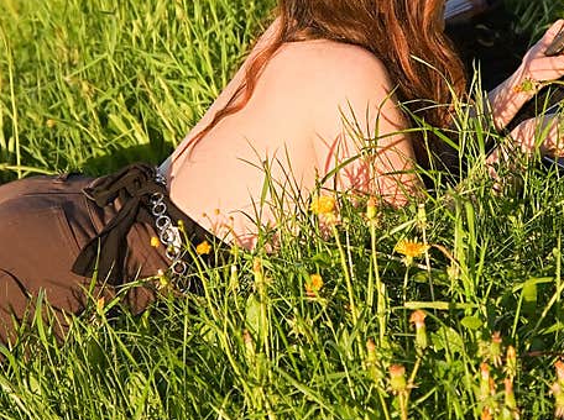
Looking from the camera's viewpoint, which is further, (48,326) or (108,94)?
(108,94)

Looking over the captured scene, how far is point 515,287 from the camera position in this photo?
15.9 ft

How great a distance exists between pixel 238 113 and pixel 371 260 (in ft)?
3.50

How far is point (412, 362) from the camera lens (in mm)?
4786

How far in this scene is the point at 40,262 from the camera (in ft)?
19.8

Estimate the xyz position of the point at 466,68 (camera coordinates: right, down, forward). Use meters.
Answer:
(0.54, -0.41, 7.72)

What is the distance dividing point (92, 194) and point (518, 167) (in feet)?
3.69

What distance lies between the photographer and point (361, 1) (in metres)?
5.95

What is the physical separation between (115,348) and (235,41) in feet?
10.2

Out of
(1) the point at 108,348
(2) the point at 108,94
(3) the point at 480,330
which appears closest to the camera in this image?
(3) the point at 480,330

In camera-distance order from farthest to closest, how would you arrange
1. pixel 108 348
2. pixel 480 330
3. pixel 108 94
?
pixel 108 94, pixel 108 348, pixel 480 330

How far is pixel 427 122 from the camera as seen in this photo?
6.16 metres

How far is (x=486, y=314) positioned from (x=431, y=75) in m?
1.52

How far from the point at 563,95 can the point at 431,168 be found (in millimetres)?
1070

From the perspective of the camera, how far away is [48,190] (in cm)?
646

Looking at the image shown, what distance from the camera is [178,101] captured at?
8.42 meters

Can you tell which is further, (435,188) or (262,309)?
(435,188)

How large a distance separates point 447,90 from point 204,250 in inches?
40.4

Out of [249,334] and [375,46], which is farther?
[375,46]

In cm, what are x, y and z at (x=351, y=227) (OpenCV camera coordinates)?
(14, 4, 546)

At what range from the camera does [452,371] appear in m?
4.57

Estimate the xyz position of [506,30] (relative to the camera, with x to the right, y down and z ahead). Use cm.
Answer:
(67, -54, 793)

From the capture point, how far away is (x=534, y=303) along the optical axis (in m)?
4.87
